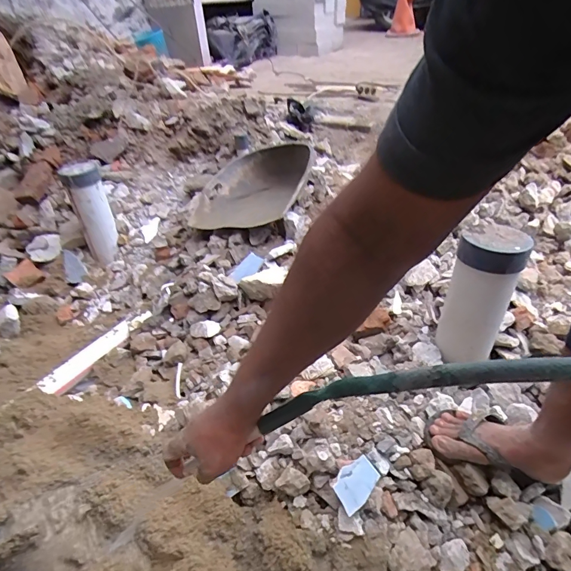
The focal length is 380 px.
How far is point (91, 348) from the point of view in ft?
3.33

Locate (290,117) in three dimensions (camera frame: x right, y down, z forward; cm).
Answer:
(2.5, -82.4, 188.9)

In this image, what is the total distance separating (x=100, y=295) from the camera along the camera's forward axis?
4.457 feet

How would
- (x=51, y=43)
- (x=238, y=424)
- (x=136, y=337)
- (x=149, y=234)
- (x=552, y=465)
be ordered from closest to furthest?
(x=238, y=424) → (x=552, y=465) → (x=136, y=337) → (x=149, y=234) → (x=51, y=43)

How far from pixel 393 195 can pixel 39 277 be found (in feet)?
5.03

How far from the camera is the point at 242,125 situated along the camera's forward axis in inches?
67.64

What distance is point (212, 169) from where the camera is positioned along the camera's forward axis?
169.7 cm

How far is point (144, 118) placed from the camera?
1652 millimetres

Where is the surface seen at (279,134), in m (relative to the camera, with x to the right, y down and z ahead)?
(-0.026, -0.694, 1.768)

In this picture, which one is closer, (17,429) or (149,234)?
(17,429)

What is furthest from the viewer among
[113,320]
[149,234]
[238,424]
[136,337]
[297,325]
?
[149,234]

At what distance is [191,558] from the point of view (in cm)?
59.6

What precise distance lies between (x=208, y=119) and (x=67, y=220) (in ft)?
2.41

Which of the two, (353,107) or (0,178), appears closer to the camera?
(0,178)

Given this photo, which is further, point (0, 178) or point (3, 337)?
point (0, 178)

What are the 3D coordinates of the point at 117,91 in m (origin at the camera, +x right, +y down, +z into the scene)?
(-0.751, -0.869, 1.723)

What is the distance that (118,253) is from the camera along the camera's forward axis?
145.0 cm

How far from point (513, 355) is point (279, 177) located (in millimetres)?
945

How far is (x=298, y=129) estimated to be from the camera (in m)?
1.86

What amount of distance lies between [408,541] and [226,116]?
163.7cm

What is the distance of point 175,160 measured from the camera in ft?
5.44

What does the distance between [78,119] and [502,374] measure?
1929 millimetres

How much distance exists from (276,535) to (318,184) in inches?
43.09
